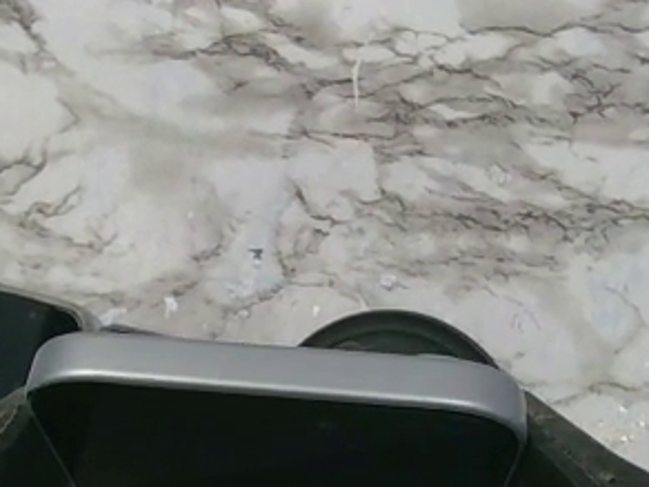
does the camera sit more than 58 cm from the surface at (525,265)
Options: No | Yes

No

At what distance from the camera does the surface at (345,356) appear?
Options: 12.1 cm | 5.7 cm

12.1 cm

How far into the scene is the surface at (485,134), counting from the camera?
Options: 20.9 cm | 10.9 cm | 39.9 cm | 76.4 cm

39.9 cm

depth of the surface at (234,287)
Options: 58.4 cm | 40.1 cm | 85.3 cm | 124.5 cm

40.1 cm

